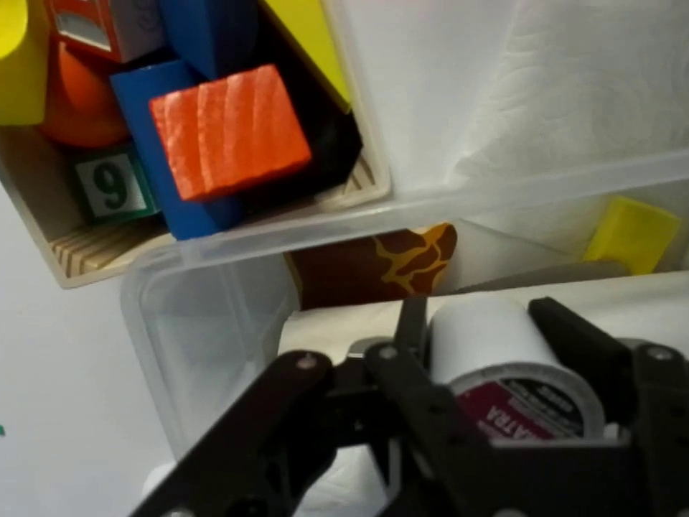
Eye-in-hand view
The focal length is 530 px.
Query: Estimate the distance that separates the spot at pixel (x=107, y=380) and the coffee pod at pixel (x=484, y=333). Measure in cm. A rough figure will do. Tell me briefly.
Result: Straight line: 24 cm.
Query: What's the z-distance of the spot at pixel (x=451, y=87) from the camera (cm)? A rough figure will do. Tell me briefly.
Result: It's 23 cm away.
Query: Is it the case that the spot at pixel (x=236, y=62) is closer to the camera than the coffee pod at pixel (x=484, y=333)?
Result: no
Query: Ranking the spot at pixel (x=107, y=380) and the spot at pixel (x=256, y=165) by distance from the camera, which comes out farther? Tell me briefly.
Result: The spot at pixel (x=107, y=380) sits farther back.
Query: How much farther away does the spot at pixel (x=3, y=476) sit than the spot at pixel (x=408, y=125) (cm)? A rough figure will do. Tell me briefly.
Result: About 9 cm further away.
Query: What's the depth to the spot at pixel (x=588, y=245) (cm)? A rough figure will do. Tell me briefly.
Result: It's roughly 25 cm from the lens.
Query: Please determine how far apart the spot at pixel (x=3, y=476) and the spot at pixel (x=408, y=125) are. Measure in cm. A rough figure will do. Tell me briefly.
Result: Somewhere around 31 cm.
